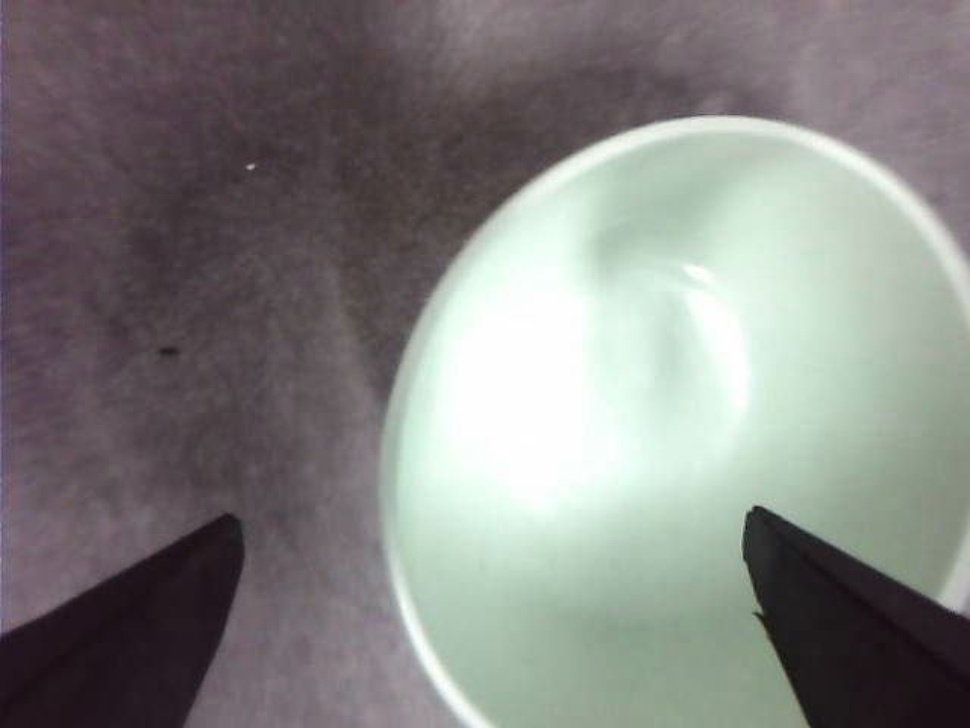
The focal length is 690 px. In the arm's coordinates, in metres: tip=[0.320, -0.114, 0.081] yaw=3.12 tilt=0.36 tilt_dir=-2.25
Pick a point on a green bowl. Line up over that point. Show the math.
Green bowl: at (705, 325)
Where the gripper would land: (466, 483)
Gap right in the picture ~ 0.073 m
Gap up in the picture ~ 0.035 m
Picture right, in the arm's axes = (cos(yaw), sin(yaw)) = (cos(3.12), sin(3.12)) = (-1.000, 0.022)
Picture up, in the arm's axes = (-sin(yaw), cos(yaw)) = (-0.022, -1.000)
Move = gap right * picture right + gap up * picture up = 0.073 * (-1.000, 0.022) + 0.035 * (-0.022, -1.000) = (-0.074, -0.033) m
Goal = tip + move = (0.320, -0.114) + (-0.074, -0.033) = (0.246, -0.147) m
Distance to move = sqrt((-0.074)**2 + (-0.033)**2) = 0.081 m
Lined up before moving (within 0.02 m)? 0.081 >= 0.02, so no
